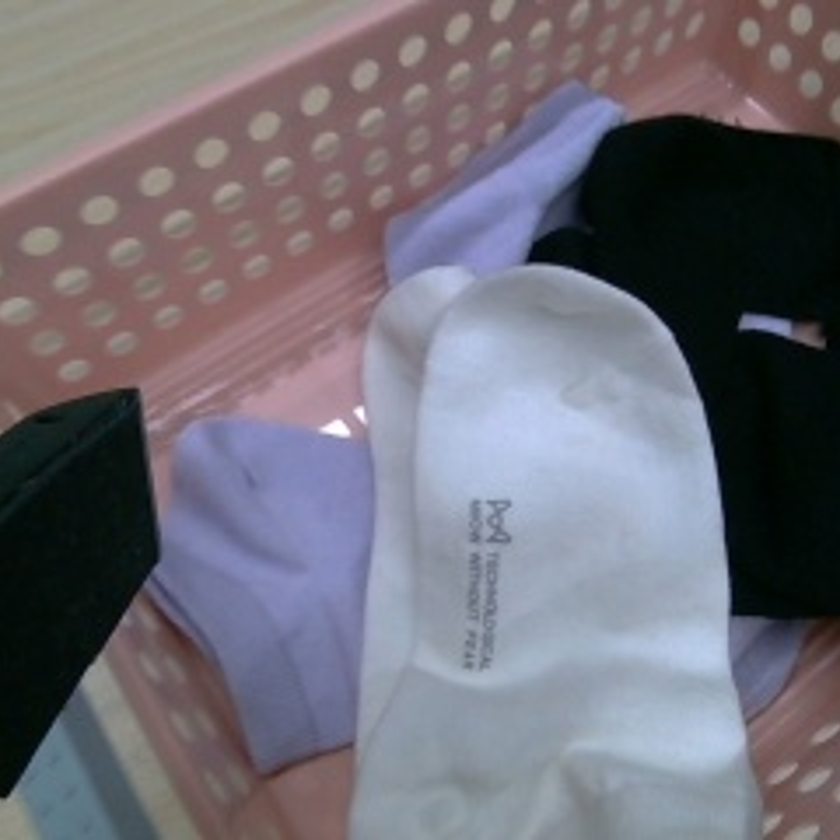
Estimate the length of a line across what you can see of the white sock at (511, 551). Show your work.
Actual size ≈ 9.0 cm
Edges: (377, 553), (723, 550)
Size in pixels = √((723 - 377)² + (553 - 550)²) = 346 px
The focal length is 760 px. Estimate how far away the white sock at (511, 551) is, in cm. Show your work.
Depth = focal length · actual size / size in pixels = 760 · 9.0 / 346 = 19.8 cm
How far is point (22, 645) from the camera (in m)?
0.067
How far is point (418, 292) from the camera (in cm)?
21.8
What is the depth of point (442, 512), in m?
0.196
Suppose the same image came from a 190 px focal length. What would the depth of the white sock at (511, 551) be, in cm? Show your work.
Depth = focal length · actual size / size in pixels = 190 · 9.0 / 346 = 4.9 cm
